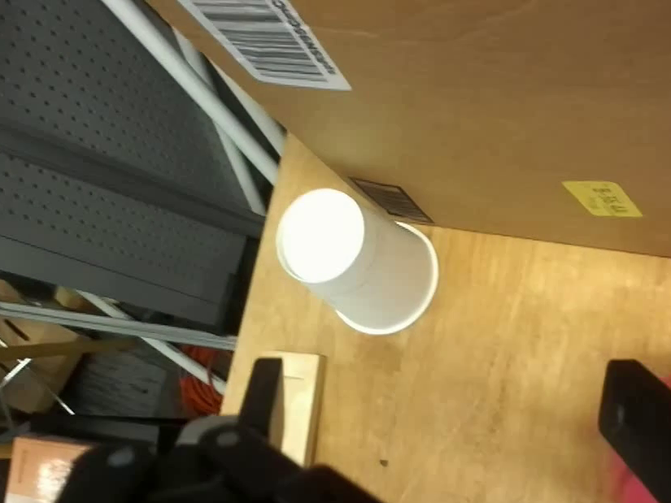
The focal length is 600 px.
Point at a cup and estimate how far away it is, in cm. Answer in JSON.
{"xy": [357, 254], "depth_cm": 34.7}
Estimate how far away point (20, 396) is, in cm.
158.8
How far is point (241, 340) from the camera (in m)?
0.50
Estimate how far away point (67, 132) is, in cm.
95.1
